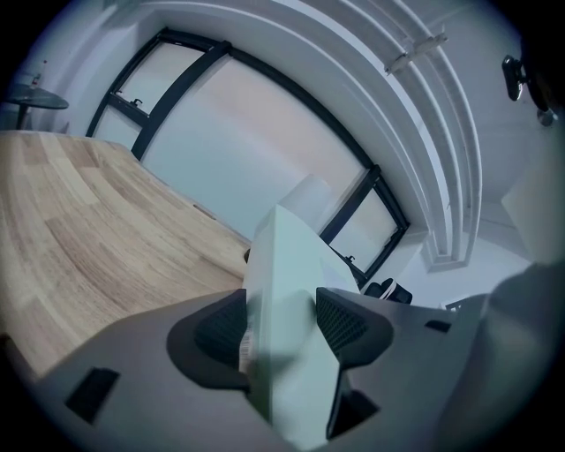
Compute the depth of the surface at (399, 154) in camera coordinates. Measure in m. Roughly is fine. Leave out the unit. -> 0.69
Tell me if the surface at (266, 186) is beyond 1.9 meters from the camera. Reply YES or NO. -> NO
Is the surface at (390, 181) located more distant from the camera compared to the surface at (199, 157)? Reply YES or NO. -> YES
How far is the surface at (312, 201) from where the picture was taken? Measure in m. Roughly is fine. Leave out the unit. -> 0.39
